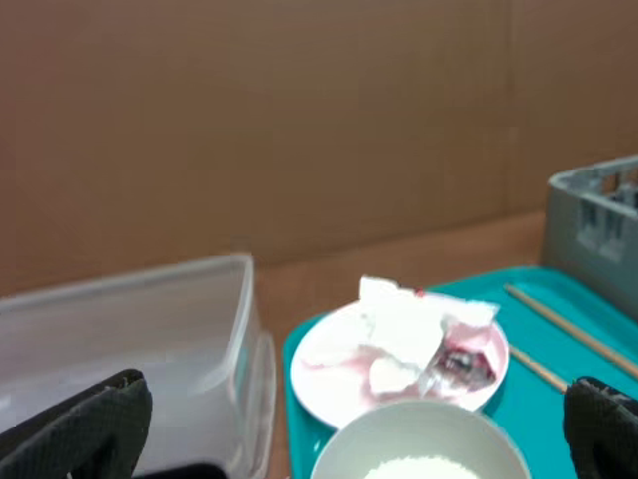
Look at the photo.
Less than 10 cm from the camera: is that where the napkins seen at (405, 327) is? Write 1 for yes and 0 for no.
0
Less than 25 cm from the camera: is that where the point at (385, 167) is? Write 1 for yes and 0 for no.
0
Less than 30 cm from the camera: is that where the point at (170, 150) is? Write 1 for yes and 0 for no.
0
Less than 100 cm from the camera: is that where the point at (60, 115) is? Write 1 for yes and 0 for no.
1
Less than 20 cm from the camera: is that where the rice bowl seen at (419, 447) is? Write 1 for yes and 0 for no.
0
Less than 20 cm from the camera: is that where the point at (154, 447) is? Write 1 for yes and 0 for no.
0
